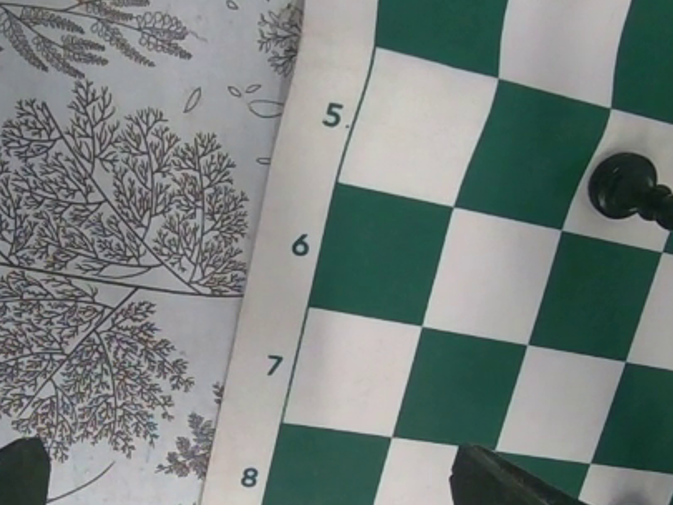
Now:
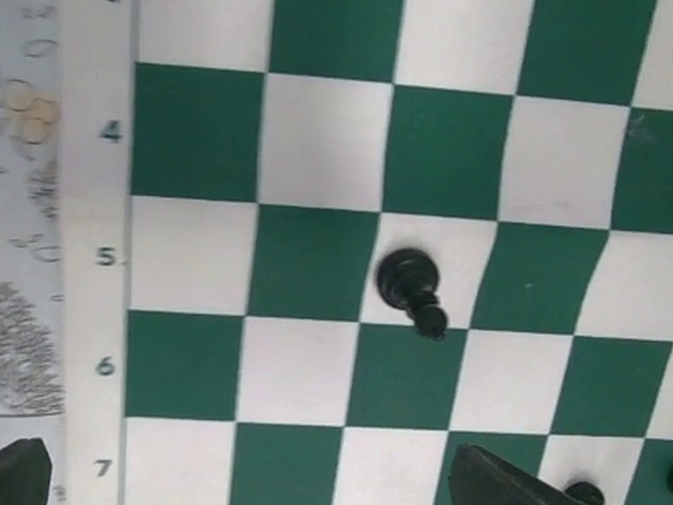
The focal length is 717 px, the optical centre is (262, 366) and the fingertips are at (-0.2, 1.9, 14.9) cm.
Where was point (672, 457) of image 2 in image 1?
out of view
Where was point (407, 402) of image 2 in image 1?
[592, 326]
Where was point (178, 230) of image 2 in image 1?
[412, 96]
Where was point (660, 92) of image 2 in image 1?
out of view
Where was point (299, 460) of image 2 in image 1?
[477, 379]
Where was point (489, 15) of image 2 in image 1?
out of view
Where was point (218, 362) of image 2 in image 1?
[417, 257]
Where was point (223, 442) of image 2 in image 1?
[404, 349]
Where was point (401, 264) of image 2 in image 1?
[628, 168]
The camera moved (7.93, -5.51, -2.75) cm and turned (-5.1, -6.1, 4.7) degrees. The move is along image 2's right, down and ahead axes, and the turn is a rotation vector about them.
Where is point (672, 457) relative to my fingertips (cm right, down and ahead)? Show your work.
Same point in image 1: out of view, so can't triangulate
Depth ≈ 26.0 cm
Right of the camera = (x - centre x) × depth / focal length = (672 - 262) × 26.0 / 717 = 14.9 cm
Down from the camera = (y - centre y) × depth / focal length = (457 - 366) × 26.0 / 717 = 3.3 cm
Offset = (right, down, depth) - fingertips = (14.9, 3.3, 26.0) - (-0.2, 1.9, 14.9) = (15.1, 1.4, 11.1) cm
Between the fingers? no
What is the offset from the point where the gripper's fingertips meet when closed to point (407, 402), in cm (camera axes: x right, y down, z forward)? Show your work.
Same point in image 1: (592, 326)
Lens distortion: small
With the camera's turn undone = (592, 326) rotated by (5.1, 6.1, -4.7) degrees = (686, 225)
Parallax in x = 686 - 407 = 279 px
Pixels from centre = 686 - 262 = 424 px
Depth = (focal length × move right - pixels from centre × move ahead) / parallax = (717 × 7.93 - 424 × (-2.75)) / 279 = (5685.81 - (-1166)) / 279 = 6851.81 / 279 = 24.6 cm
Right of the camera = (x - centre x) × depth / focal length = (407 - 262) × 24.6 / 717 = 5.0 cm
Down from the camera = (y - centre y) × depth / focal length = (402 - 366) × 24.6 / 717 = 1.2 cm
Offset = (right, down, depth) - fingertips = (5.0, 1.2, 24.6) - (-0.2, 1.9, 14.9) = (5.2, -0.7, 9.7) cm
Between the fingers? no
